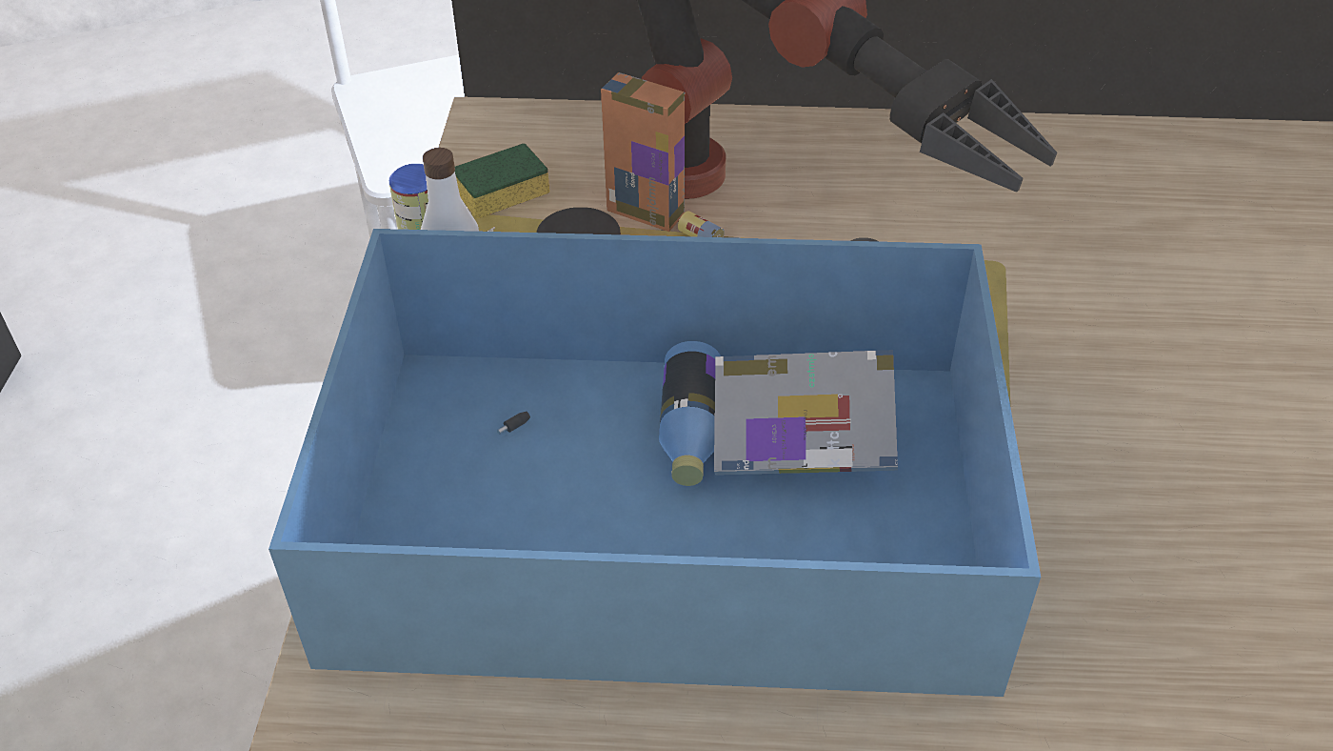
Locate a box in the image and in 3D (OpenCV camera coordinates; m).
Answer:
[644,151], at (-0.026, -0.256, 1.533)

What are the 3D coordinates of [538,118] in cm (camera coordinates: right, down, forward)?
(-16.9, -33.8, 176.9)

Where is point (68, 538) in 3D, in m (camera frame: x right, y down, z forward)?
(-1.089, 0.297, 2.442)

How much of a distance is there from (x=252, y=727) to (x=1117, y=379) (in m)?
1.478

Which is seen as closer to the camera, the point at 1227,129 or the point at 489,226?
the point at 489,226

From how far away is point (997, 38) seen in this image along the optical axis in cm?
180.7

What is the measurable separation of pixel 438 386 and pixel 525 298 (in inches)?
5.31

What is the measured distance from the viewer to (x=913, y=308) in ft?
4.473

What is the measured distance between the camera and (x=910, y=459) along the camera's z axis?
4.381 feet

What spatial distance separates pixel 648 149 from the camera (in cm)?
152.7

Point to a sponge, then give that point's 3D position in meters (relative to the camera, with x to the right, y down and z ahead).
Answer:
(502,180), at (-0.197, -0.234, 1.611)

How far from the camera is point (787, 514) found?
128.8 centimetres

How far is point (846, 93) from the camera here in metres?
1.883

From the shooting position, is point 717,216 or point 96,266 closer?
point 717,216

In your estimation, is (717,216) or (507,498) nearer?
(507,498)

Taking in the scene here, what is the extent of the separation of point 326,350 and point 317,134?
2.592 feet

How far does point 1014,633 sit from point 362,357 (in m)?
0.645

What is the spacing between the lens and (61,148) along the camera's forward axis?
3.306m

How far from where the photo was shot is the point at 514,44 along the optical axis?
1860 millimetres
